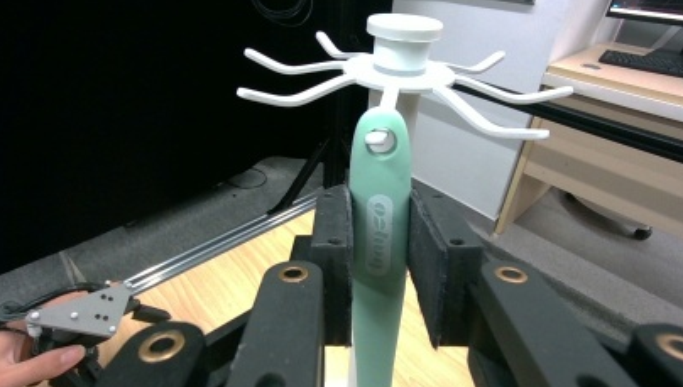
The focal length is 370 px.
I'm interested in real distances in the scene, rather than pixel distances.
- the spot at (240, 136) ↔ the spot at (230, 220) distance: 37.7 cm.
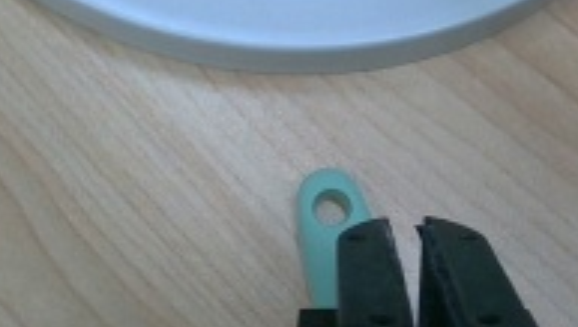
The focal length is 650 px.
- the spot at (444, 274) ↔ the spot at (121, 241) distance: 7.9 cm.
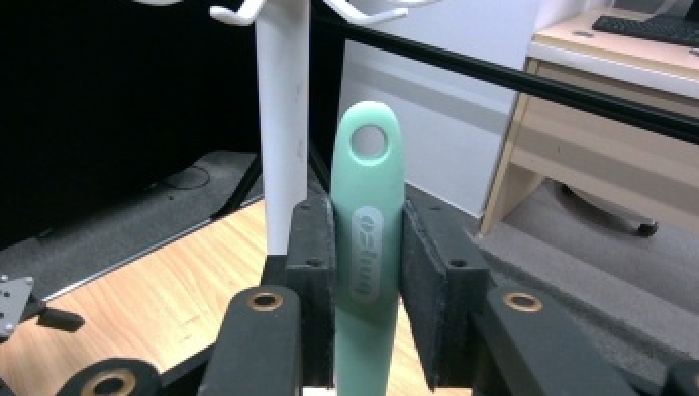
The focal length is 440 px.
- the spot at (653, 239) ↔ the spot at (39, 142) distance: 215.7 cm.
